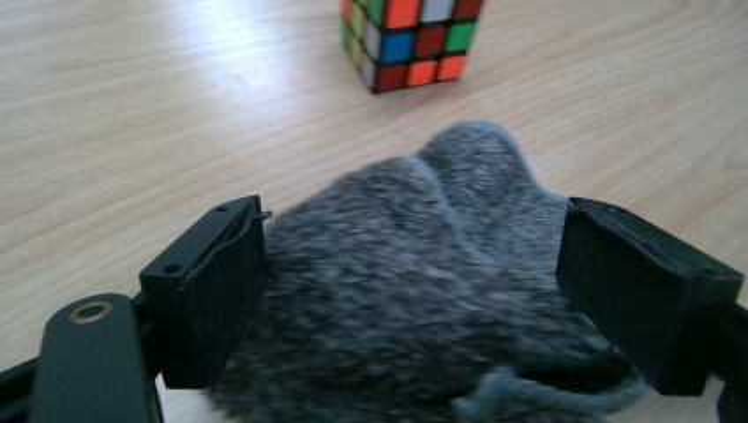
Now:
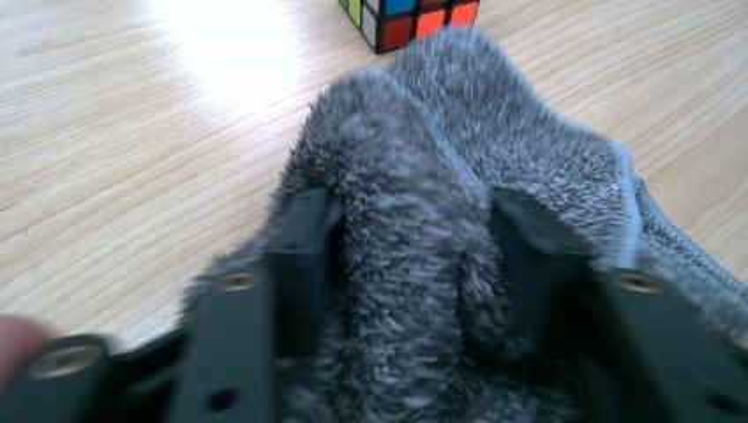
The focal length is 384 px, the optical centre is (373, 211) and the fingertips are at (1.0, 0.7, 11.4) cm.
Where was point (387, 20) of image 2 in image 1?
[384, 66]
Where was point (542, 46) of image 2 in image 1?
[521, 97]
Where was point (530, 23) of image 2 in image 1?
[512, 76]
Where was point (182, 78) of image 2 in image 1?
[196, 103]
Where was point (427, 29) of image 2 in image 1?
[419, 77]
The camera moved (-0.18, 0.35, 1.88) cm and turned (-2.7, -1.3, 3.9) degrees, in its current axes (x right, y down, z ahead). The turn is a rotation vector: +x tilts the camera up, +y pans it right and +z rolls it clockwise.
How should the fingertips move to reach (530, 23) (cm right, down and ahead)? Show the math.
In image 1: (512, 76)
Lens distortion: small
Without the rotation = (512, 76) rotated by (2.7, 1.3, -3.9) degrees = (514, 44)
Disparity in y = 44 - 23 = 21 px
Pixels from centre = 44 - 211 = -167 px
Depth = (focal length · move down - pixels from centre · move ahead) / disparity = (384 · 0.35 - (-167) · 1.88) / 21 = (134.4 - (-313.96)) / 21 = 448.36 / 21 = 21.4 cm
Right of the camera = (x - centre x) · depth / focal length = (530 - 373) · 21.4 / 384 = 8.7 cm
Down from the camera = (y - centre y) · depth / focal length = (23 - 211) · 21.4 / 384 = -10.5 cm
Offset = (right, down, depth) - fingertips = (8.7, -10.5, 21.4) - (1.0, 0.7, 11.4) = (7.7, -11.2, 10.0) cm
If I closed now, would that point be between the fingertips? no
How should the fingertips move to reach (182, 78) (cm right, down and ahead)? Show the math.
In image 1: (196, 103)
Lens distortion: small
Without the rotation = (196, 103) rotated by (2.7, 1.3, -3.9) degrees = (197, 97)
Disparity in y = 97 - 78 = 19 px
Pixels from centre = 97 - 211 = -114 px
Depth = (focal length · move down - pixels from centre · move ahead) / disparity = (384 · 0.35 - (-114) · 1.88) / 19 = (134.4 - (-214.32)) / 19 = 348.72 / 19 = 18.4 cm
Right of the camera = (x - centre x) · depth / focal length = (182 - 373) · 18.4 / 384 = -9.2 cm
Down from the camera = (y - centre y) · depth / focal length = (78 - 211) · 18.4 / 384 = -6.4 cm
Offset = (right, down, depth) - fingertips = (-9.2, -6.4, 18.4) - (1.0, 0.7, 11.4) = (-10.2, -7.1, 7.0) cm
If I closed now, would that point be between the fingertips? no
